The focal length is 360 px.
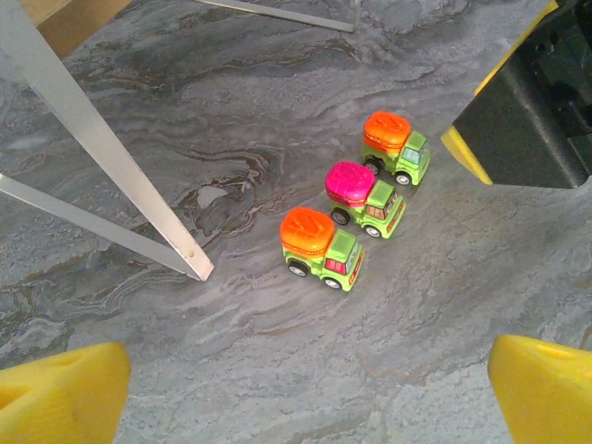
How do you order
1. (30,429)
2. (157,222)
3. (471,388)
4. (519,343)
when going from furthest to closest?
(471,388) > (157,222) > (519,343) > (30,429)

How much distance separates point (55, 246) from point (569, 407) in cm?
29.0

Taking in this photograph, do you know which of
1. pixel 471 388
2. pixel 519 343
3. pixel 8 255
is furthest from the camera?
pixel 8 255

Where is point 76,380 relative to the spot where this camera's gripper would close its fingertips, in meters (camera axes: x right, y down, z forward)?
(-0.047, -0.003, -0.020)

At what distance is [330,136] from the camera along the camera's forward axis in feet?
0.944

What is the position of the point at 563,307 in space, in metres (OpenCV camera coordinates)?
(0.152, 0.049, 0.207)

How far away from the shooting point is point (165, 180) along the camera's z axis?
0.276 metres

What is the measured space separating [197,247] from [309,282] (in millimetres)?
71

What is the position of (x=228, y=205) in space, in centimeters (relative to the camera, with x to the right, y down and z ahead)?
(-5.2, -1.2, 26.0)

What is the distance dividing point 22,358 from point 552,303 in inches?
12.36

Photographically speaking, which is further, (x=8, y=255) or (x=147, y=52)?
(x=147, y=52)

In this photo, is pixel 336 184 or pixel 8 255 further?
pixel 8 255

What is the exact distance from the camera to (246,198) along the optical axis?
0.861ft

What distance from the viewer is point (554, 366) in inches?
2.79

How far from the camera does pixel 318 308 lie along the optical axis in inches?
8.56

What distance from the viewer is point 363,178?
222 mm

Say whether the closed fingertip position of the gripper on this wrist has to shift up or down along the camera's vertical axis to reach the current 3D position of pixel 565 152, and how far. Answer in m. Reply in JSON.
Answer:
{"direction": "up", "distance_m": 0.063}

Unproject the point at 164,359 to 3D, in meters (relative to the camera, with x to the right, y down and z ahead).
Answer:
(-0.079, 0.079, 0.208)

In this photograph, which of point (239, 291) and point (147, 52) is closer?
point (239, 291)

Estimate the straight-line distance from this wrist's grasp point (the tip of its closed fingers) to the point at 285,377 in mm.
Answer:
117

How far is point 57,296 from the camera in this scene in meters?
0.233

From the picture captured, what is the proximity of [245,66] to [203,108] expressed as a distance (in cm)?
6.4

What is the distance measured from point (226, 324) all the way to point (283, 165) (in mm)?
124

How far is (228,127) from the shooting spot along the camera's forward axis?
0.301m

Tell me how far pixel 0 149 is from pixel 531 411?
1.301ft

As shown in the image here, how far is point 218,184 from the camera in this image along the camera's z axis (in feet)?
0.889

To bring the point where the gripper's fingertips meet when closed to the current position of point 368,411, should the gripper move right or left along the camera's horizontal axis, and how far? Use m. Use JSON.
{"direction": "right", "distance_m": 0.034}
